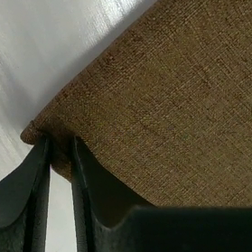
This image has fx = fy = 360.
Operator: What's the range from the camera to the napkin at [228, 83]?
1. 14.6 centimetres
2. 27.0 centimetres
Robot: 1
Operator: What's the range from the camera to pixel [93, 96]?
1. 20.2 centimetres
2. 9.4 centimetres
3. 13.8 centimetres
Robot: 3
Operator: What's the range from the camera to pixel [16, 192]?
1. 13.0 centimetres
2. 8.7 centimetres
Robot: 2
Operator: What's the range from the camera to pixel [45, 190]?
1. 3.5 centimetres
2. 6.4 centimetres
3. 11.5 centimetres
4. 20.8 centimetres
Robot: 3
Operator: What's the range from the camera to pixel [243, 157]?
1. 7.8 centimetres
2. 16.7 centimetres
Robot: 2
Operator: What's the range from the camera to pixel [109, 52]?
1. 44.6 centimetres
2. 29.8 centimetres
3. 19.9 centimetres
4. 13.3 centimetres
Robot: 4
